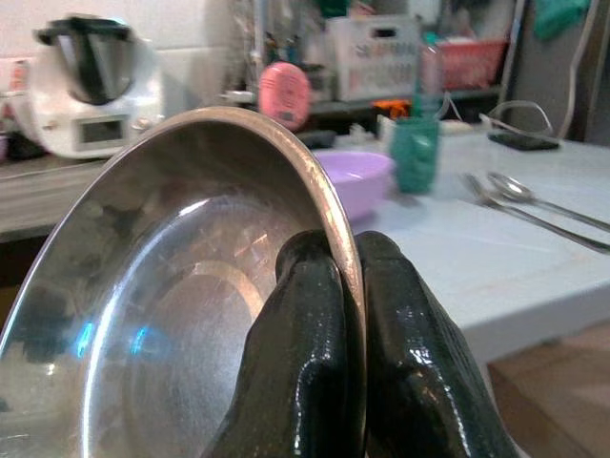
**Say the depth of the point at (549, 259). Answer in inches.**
13.5 in.

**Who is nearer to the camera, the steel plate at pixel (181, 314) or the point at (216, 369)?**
The point at (216, 369).

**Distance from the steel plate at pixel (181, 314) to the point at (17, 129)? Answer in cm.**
113.0 cm.

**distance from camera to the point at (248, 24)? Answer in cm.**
96.8 cm.

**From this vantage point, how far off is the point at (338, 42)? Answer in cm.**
89.8 cm.

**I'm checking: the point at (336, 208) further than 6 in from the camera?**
Nope.

